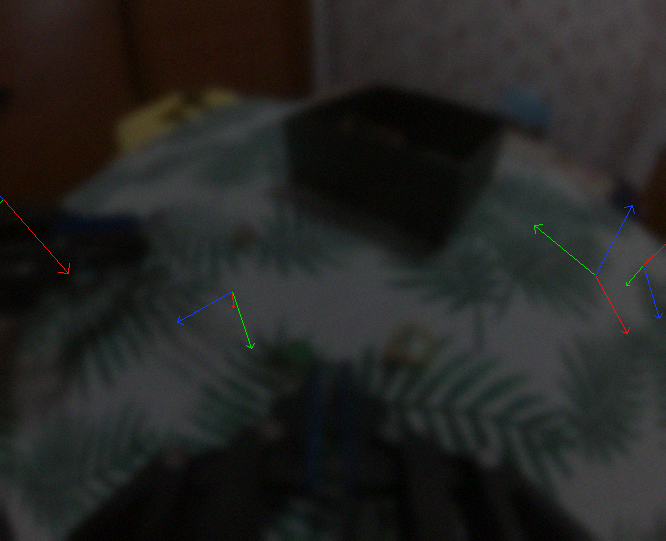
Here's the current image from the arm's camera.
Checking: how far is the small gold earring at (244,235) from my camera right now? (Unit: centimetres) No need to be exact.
19 centimetres.
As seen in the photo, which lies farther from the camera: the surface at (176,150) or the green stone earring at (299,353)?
The surface at (176,150).
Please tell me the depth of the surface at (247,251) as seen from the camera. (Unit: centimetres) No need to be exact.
19 centimetres.
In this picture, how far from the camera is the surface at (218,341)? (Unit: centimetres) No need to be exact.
14 centimetres.
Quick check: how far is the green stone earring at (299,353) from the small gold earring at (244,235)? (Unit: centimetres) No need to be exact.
9 centimetres.
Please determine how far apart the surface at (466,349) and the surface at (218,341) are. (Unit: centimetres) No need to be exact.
12 centimetres.
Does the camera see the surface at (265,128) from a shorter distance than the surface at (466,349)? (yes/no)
No.
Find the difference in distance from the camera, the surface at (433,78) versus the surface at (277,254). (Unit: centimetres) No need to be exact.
152 centimetres.
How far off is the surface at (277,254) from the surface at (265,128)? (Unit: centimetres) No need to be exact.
21 centimetres.
